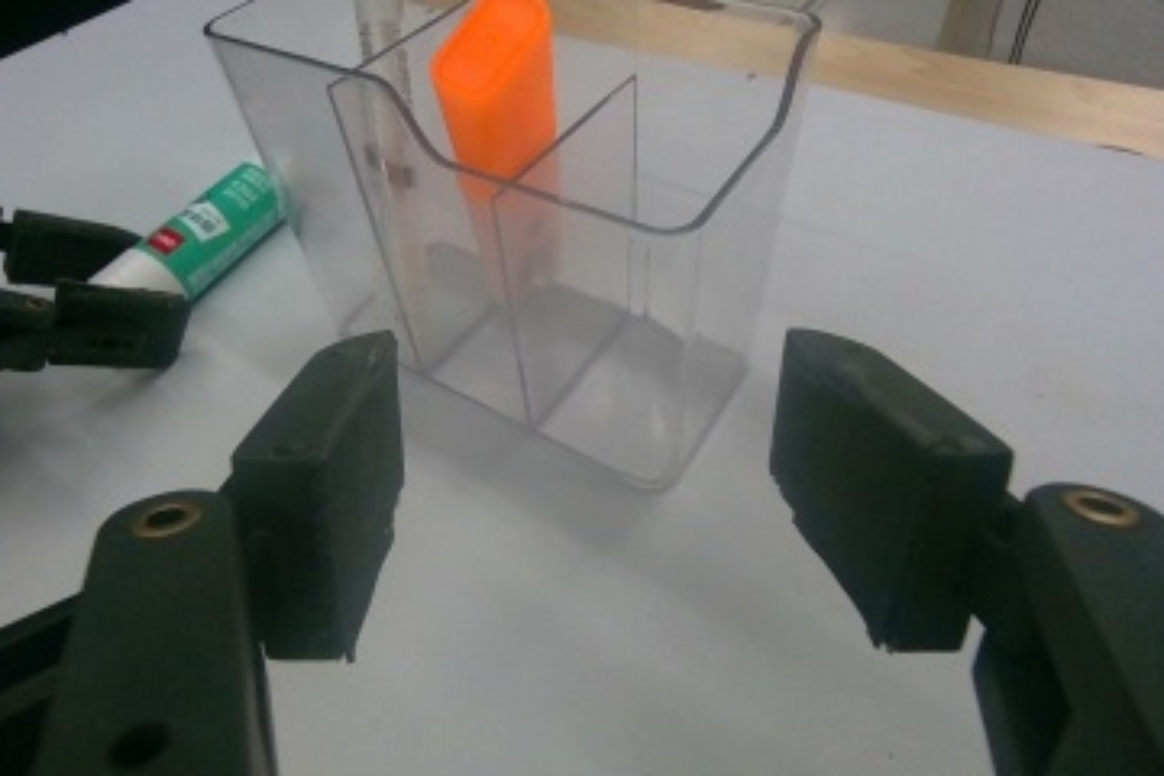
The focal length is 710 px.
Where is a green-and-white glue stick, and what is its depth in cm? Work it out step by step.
Pixel: (208, 234)
Edge pixels: (173, 219), (215, 276)
Apparent span = sqrt((215 - 173)^2 + (276 - 219)^2) = 71 px
Physical span: about 2.4 cm
Distance from the camera = focal length * physical span / apparent span = 710 * 2.4 / 71 = 24.0 cm
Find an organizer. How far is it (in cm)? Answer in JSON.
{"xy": [560, 279], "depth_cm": 14.8}
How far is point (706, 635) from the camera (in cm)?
16.4
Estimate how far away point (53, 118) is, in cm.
36.4
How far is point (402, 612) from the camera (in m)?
0.174
